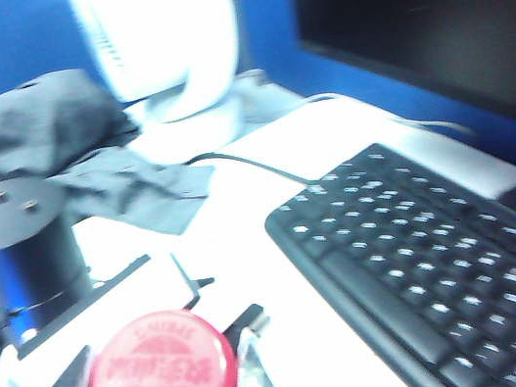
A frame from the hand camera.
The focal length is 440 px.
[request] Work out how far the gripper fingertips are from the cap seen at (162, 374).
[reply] Approximately 0.6 cm.
